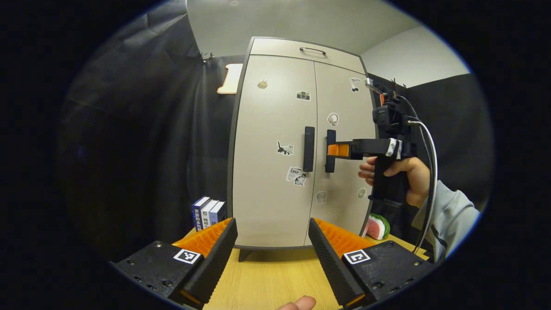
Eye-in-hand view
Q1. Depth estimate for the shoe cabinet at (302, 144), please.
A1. 44.2 cm.

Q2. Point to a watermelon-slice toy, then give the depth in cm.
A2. (377, 226), 57.2 cm

